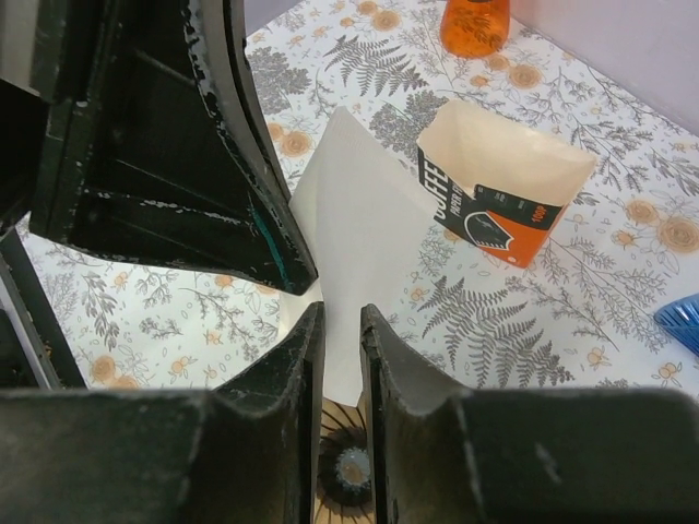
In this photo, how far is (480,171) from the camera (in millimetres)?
389

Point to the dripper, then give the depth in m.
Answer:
[350,469], 0.316 m

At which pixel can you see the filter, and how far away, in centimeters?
(355,218), 14.6 centimeters

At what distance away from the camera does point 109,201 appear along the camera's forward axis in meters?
0.123

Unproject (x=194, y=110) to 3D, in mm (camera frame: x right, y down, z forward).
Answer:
(-39, -39, 110)

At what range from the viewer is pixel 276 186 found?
13.5 centimetres

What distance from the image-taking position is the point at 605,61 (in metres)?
0.516

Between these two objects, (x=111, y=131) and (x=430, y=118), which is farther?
(x=430, y=118)

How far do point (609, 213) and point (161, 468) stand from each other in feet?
1.712

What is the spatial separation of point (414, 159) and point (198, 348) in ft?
1.084

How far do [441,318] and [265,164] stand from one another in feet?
1.131

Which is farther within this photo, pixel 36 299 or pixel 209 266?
pixel 36 299

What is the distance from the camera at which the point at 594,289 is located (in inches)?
16.86

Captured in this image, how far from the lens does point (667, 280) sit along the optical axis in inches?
16.58

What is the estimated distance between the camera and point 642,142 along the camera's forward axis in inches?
18.95

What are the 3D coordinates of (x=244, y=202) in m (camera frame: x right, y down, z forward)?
(-0.032, -0.019, 0.131)

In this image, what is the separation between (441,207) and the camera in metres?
0.441

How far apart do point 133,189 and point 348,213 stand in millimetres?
66

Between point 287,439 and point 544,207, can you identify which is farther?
point 544,207
